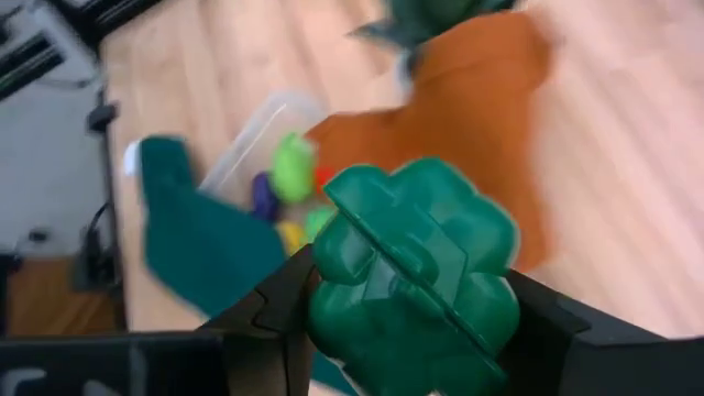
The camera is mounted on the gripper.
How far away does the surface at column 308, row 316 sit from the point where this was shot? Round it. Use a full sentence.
From the viewpoint of this photo, the surface at column 308, row 316 is 0.07 m away.
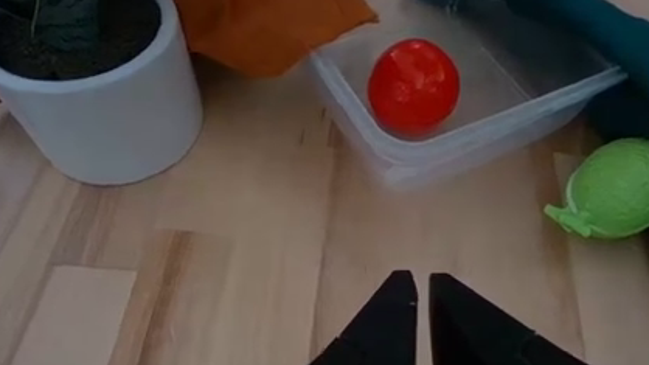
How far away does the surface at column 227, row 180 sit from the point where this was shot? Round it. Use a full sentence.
From the viewpoint of this photo, the surface at column 227, row 180 is 0.30 m away.
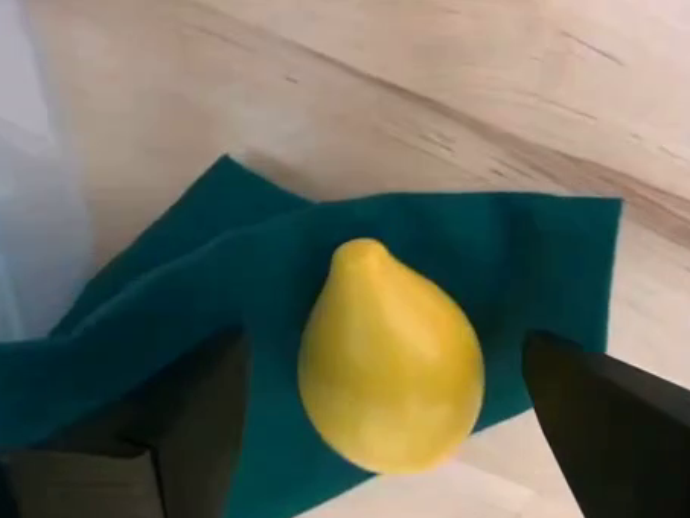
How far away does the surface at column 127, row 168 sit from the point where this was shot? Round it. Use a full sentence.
From the viewpoint of this photo, the surface at column 127, row 168 is 0.14 m away.
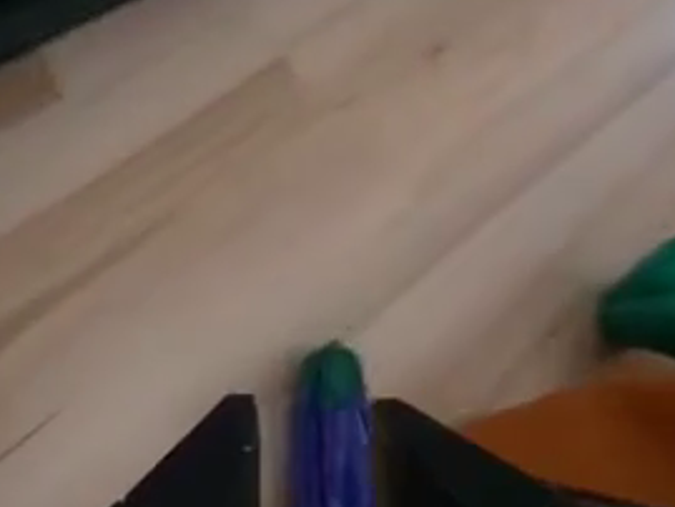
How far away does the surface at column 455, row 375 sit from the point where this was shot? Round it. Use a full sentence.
From the viewpoint of this photo, the surface at column 455, row 375 is 0.30 m away.
